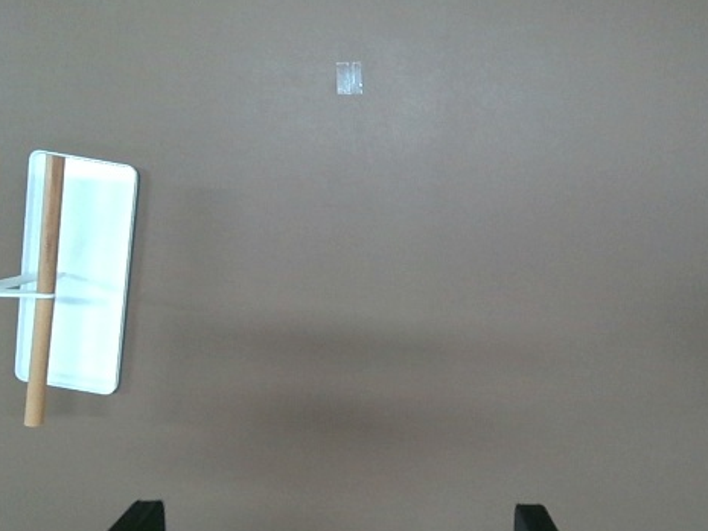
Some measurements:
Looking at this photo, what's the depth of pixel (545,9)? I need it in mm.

The depth is 560 mm.

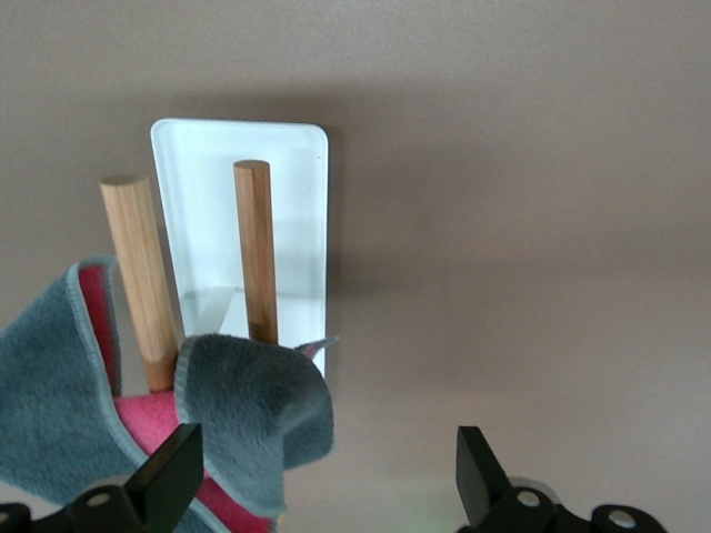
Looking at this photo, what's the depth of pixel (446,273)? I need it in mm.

The depth is 318 mm.

